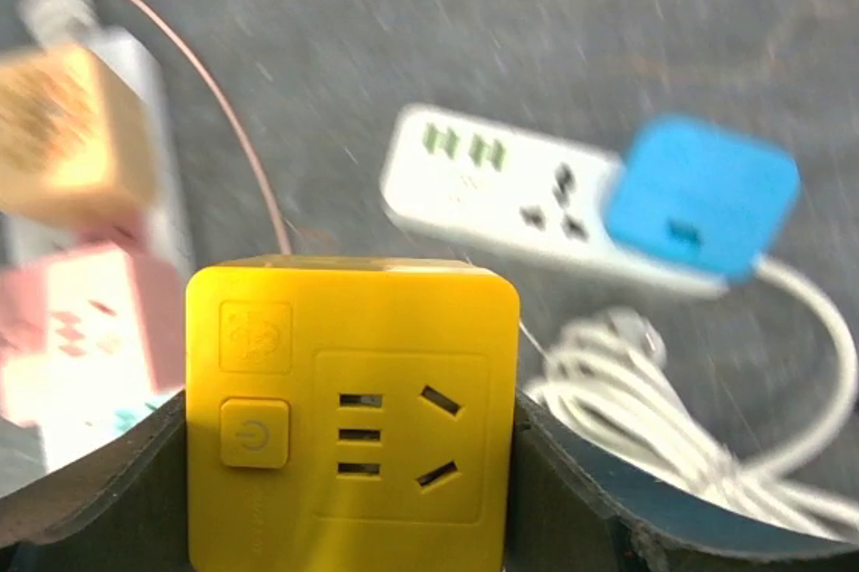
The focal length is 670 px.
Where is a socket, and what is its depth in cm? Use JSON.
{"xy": [495, 188], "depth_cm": 30.2}
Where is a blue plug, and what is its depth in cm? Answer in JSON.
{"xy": [701, 200], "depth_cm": 27.1}
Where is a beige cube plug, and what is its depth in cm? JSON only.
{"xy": [53, 118], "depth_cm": 25.5}
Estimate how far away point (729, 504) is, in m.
0.286
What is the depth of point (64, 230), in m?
0.312
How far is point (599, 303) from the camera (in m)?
0.327
